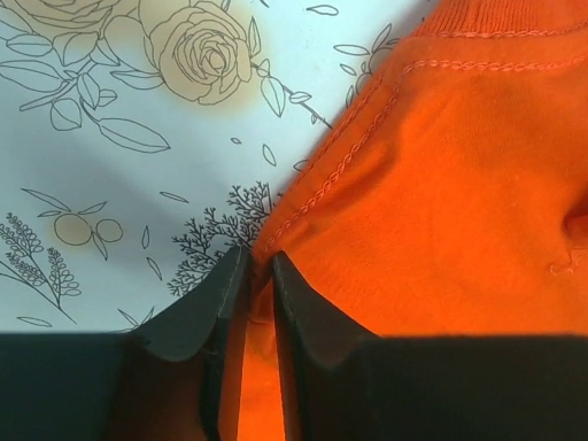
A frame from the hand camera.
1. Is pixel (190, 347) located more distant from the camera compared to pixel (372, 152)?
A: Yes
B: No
B
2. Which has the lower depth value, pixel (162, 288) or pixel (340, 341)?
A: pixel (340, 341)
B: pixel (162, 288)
A
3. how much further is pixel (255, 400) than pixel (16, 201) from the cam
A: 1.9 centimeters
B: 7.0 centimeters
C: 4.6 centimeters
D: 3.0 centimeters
C
